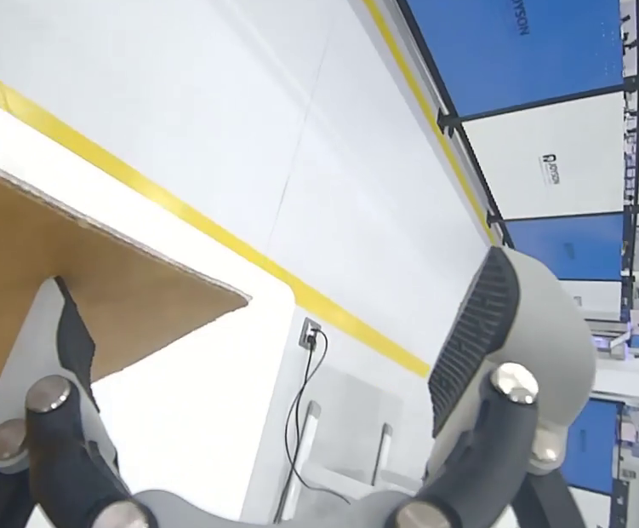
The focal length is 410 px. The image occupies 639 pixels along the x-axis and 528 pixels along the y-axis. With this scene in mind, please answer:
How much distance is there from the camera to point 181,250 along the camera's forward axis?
1.366ft

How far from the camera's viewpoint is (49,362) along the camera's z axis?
0.088 meters

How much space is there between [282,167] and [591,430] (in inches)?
227.45

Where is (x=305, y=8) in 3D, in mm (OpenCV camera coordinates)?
(-61, -1020, 1590)

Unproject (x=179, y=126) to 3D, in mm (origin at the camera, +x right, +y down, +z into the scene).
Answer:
(-398, -373, 1114)

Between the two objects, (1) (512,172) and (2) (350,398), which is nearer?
(2) (350,398)

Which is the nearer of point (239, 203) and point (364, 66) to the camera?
point (239, 203)

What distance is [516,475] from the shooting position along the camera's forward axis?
71mm

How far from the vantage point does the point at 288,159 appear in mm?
1516

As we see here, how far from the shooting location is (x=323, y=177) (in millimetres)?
1708

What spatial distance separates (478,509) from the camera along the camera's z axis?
0.214 feet

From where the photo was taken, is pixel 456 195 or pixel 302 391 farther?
pixel 456 195

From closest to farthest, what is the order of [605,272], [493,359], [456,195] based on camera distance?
[493,359] → [456,195] → [605,272]

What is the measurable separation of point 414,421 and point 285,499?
122.4 cm

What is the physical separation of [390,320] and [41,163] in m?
2.073

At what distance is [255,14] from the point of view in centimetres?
135.3

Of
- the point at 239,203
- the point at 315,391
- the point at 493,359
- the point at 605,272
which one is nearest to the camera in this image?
the point at 493,359

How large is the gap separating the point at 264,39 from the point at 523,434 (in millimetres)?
1564

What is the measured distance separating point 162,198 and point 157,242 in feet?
2.466

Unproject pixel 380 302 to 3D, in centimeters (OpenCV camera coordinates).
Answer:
(30.2, 22.3, 216.8)

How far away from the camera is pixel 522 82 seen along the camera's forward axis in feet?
7.872

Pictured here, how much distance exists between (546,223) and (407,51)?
2.111 meters

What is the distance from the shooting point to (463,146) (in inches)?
125.23
